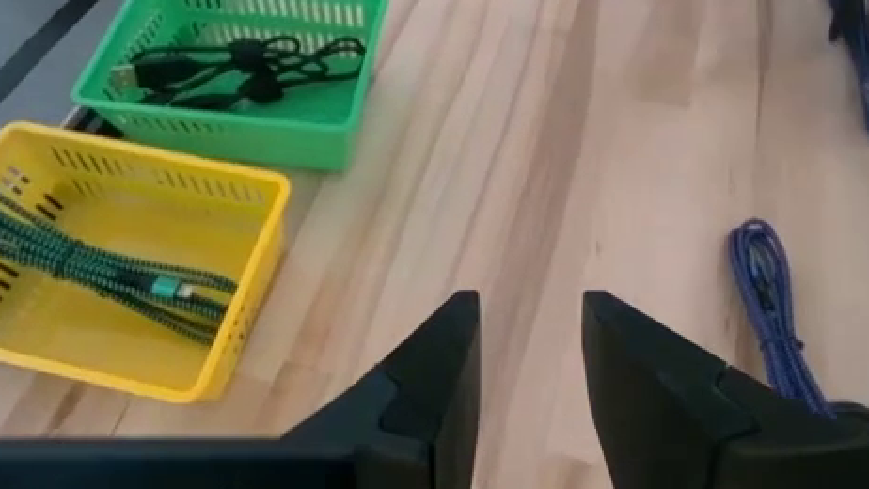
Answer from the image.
How much do the fingers need to go left or right to get in line with the yellow basket located at 78,324? Left 21.3 centimeters.
whats the distance to the green basket located at 241,61 from the gripper fingers 32.5 centimeters.
How far is the yellow basket located at 78,324 from the tool's pointing line, up or down, in the wrist camera image? Down 9.9 centimeters.
Give me the depth of the yellow basket located at 78,324. 30.2 centimeters.
